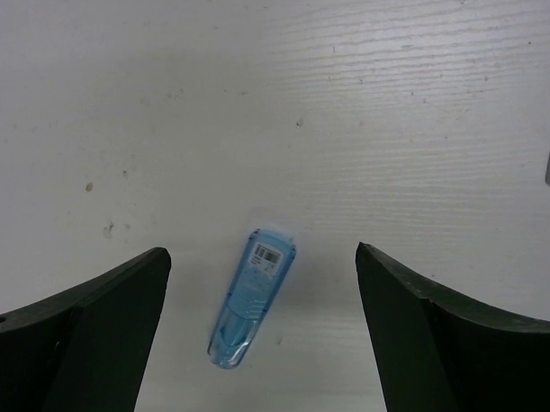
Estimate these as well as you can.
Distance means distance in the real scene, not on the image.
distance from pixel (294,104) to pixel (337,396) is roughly 168 millimetres
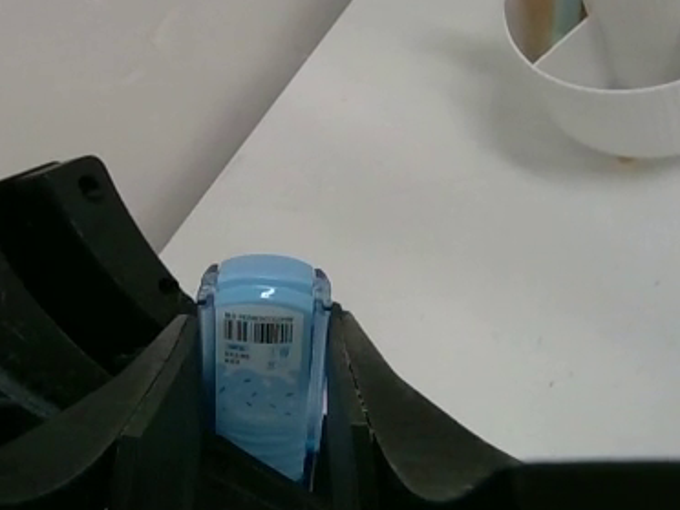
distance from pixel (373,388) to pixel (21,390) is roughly 73 millimetres
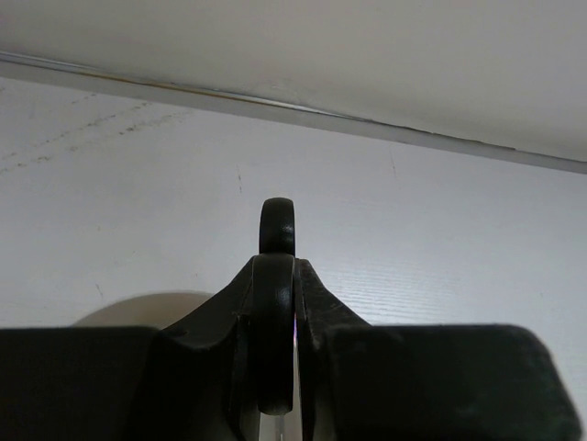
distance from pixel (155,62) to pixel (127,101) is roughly 43 millimetres
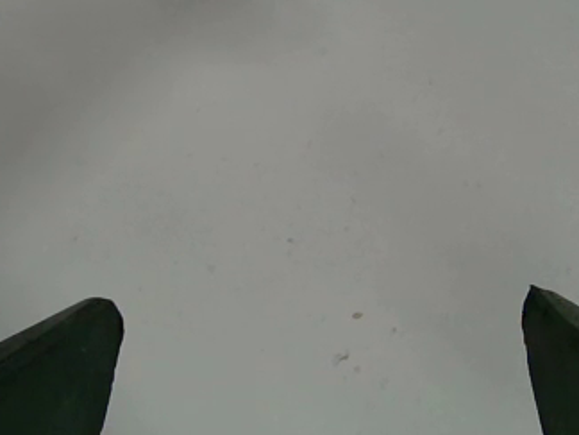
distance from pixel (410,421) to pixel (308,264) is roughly 118 millimetres
